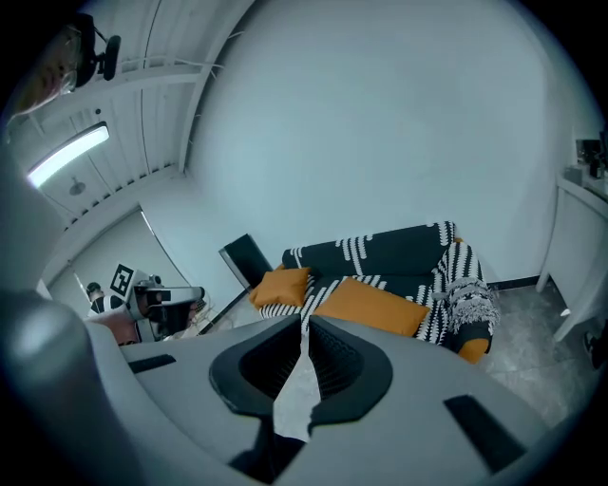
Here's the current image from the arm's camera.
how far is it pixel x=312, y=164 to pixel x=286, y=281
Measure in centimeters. 94.4 cm
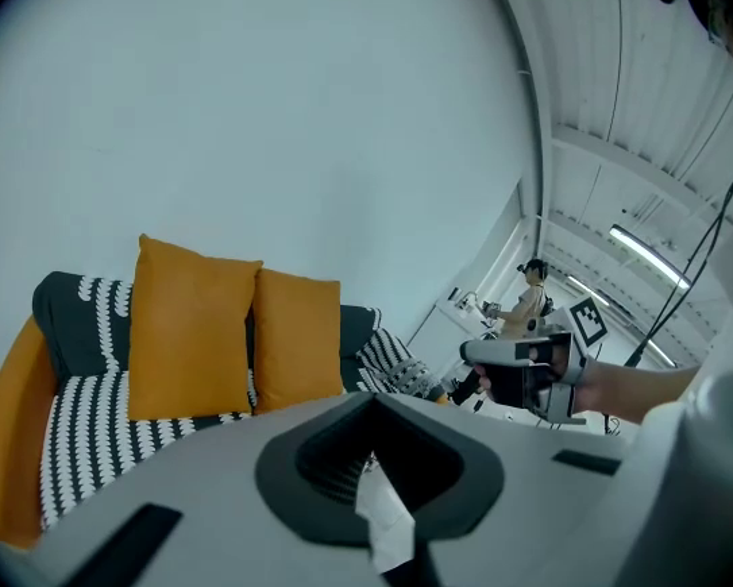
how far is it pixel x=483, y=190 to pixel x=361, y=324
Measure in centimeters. 134.3 cm
